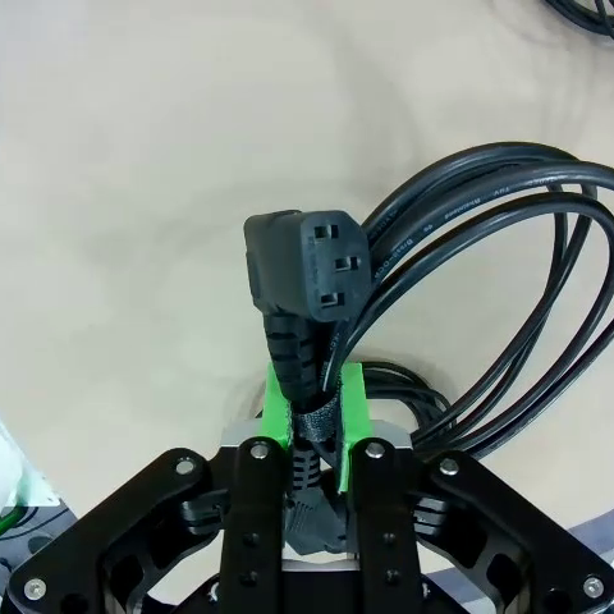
The plug measures 0.9 inches across.
